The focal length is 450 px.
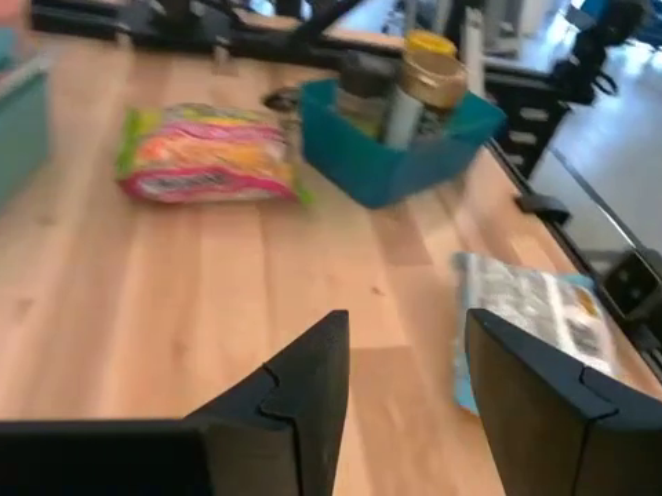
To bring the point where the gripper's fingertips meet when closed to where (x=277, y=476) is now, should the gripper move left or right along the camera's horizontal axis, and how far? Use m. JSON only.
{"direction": "left", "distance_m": 0.027}

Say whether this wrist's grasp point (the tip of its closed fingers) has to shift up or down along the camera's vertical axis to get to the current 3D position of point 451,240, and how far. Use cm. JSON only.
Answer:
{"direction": "up", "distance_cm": 2.7}

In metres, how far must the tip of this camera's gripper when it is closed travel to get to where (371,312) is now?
0.205

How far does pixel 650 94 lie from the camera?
3.581 meters

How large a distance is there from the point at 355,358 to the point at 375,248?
108 mm

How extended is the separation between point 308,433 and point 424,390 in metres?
0.227

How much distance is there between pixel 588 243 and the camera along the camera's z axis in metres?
1.827

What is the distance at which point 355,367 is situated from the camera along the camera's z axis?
0.910ft

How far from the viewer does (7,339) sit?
10.12 inches

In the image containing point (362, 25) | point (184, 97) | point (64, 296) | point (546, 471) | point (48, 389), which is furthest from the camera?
point (362, 25)

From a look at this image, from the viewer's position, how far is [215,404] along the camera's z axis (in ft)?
0.209

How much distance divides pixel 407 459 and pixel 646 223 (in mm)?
2343

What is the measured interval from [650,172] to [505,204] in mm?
2662

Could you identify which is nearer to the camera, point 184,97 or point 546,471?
point 546,471

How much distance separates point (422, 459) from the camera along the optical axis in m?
0.240

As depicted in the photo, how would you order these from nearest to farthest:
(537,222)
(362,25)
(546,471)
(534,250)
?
(546,471) → (534,250) → (537,222) → (362,25)

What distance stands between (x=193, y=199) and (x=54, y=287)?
108 millimetres

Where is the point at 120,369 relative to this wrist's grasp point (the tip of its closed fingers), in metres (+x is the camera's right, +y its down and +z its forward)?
(-0.135, 0.047, 0.146)

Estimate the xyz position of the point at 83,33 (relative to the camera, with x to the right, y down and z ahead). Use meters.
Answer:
(-0.284, -0.248, 0.543)

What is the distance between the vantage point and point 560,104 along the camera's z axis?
2.243 feet

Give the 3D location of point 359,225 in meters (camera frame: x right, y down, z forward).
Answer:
(0.025, -0.019, 0.379)

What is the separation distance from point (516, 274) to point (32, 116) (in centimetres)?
36.0

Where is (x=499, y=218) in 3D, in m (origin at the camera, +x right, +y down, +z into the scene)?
(0.166, -0.029, 0.424)

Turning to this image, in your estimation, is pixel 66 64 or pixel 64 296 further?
pixel 66 64

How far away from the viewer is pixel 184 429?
3.6 centimetres

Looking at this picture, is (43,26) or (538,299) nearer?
(538,299)

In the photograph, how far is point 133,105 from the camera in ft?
1.495
